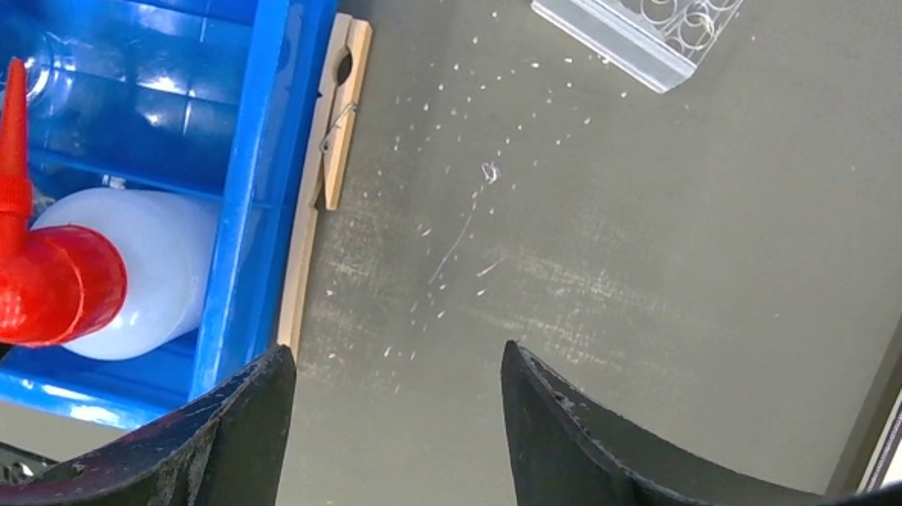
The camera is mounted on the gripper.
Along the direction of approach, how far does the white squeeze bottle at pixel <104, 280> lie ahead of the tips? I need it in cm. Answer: 3.8 cm
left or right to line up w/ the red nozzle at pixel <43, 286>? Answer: left
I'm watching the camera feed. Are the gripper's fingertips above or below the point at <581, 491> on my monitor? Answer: above
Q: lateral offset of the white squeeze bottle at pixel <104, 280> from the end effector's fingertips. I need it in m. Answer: left 0.092 m
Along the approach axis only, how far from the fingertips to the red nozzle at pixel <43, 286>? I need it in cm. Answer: 2.3 cm
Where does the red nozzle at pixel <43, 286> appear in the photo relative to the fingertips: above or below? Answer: above
